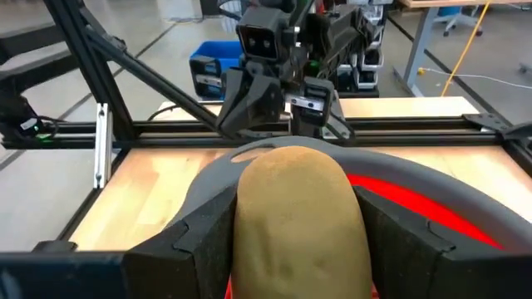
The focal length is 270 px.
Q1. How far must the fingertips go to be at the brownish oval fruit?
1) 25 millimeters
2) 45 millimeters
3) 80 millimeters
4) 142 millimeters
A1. 1

